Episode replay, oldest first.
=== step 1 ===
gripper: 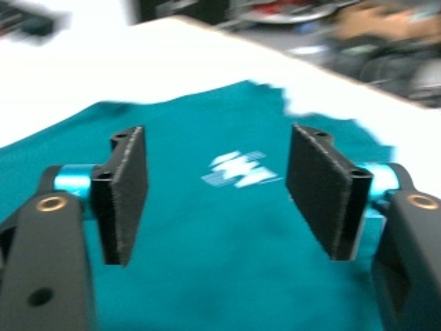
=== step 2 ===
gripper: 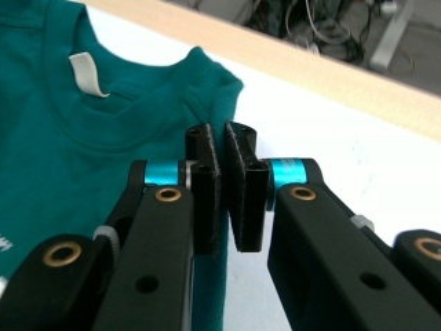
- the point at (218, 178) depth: 88 mm
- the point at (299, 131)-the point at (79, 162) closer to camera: The point at (79, 162)
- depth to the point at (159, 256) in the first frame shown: 232 mm
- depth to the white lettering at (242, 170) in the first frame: 314 mm
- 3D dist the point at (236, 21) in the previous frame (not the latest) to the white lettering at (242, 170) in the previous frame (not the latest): 2587 mm
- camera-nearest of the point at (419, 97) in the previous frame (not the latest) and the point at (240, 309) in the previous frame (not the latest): The point at (240, 309) in the previous frame (not the latest)
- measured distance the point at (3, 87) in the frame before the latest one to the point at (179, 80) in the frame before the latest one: 266 mm
